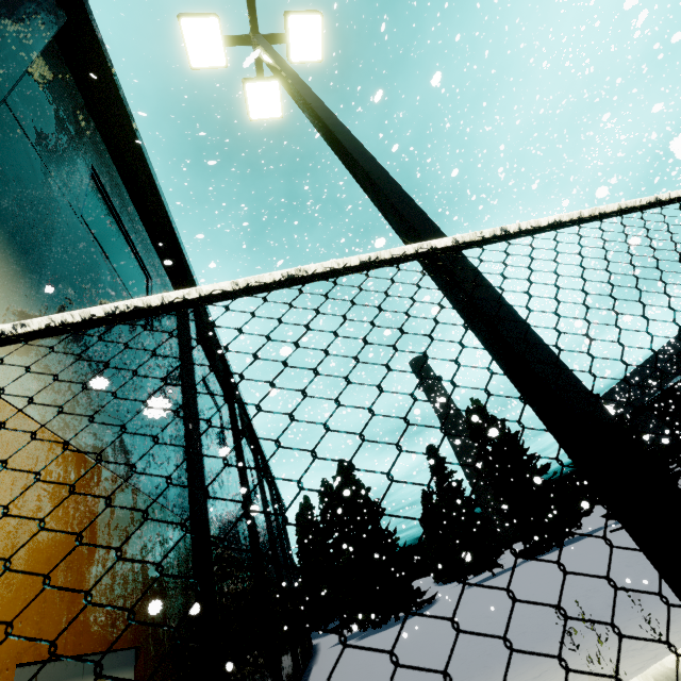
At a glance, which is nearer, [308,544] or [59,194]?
[59,194]

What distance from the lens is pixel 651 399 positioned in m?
36.5

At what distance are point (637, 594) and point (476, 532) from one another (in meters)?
22.9

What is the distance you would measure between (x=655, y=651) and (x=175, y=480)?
1001 cm

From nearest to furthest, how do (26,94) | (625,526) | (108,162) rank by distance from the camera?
(625,526), (26,94), (108,162)

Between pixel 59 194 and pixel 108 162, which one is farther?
pixel 108 162

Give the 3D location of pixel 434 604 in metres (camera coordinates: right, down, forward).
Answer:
(8.08, 22.68, 29.20)

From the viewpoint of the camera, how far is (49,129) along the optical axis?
7113 millimetres

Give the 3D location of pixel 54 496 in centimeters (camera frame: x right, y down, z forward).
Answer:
(-380, 207, 452)

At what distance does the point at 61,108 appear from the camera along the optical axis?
8.00 meters

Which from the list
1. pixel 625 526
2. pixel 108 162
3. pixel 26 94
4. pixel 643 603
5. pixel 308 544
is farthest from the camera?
pixel 308 544

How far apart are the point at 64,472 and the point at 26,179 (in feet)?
16.1

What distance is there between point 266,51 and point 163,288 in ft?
34.1

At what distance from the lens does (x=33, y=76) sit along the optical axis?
7.01 meters

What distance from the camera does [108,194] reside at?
973 cm

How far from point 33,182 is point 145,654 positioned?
27.2ft

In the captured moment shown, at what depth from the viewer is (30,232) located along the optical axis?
550cm

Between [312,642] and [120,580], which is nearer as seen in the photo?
[120,580]

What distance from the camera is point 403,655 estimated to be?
1232 centimetres

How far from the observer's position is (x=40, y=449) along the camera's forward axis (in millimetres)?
4488

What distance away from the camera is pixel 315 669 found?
22.5 metres

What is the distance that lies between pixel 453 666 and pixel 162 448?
9.12 meters

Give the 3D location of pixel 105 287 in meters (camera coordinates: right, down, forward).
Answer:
(-5.46, -1.22, 7.92)
